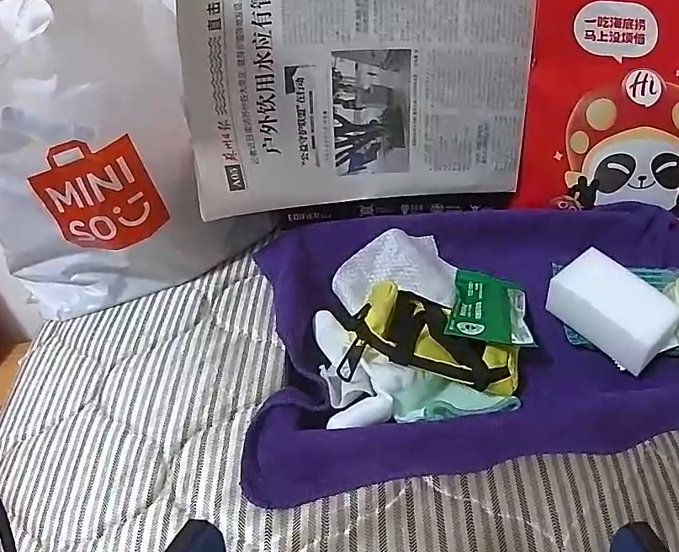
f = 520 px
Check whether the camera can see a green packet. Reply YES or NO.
YES
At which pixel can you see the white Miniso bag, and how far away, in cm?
(81,162), 31.7 centimetres
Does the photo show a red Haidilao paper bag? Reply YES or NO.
YES
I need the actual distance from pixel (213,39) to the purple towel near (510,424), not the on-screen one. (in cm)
34.6 centimetres
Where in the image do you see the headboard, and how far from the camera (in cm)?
Headboard not visible
